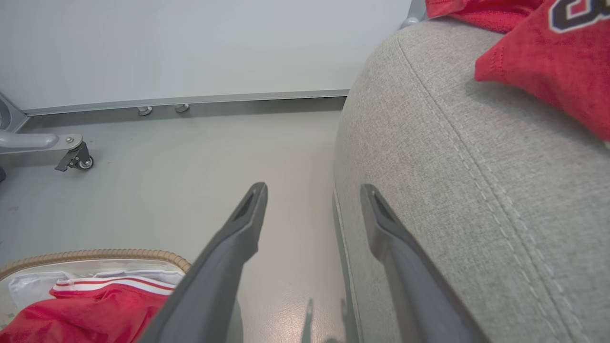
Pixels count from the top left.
<question>camera to the spot at pixel x=122, y=40 distance pls
A: 45.5 cm B: 95.1 cm C: 198.5 cm D: 21.8 cm</question>
<answer>A</answer>
<question>What's the z-distance of the spot at pixel x=551, y=133 from the camera?
A: 11.5 cm B: 6.9 cm</question>
<answer>A</answer>
<question>What distance is the spot at pixel x=371, y=194 from the camera at?
A: 21.7 cm B: 14.6 cm C: 9.8 cm D: 6.6 cm</question>
<answer>C</answer>
<question>The spot at pixel x=219, y=178 is how far from the camera?
A: 112.5 cm B: 52.3 cm</question>
<answer>B</answer>
<question>Q: distance between the spot at pixel x=473, y=118 and the spot at pixel x=551, y=99?
A: 3.6 cm B: 1.7 cm</question>
<answer>A</answer>
<question>Compare the spot at pixel x=551, y=99 with the spot at pixel x=279, y=264: which one is closer to the camera?
A: the spot at pixel x=279, y=264 B: the spot at pixel x=551, y=99</question>
<answer>B</answer>
<question>Say the depth of the spot at pixel x=473, y=118.
A: 24.8 cm B: 44.3 cm C: 13.8 cm D: 7.7 cm</question>
<answer>C</answer>
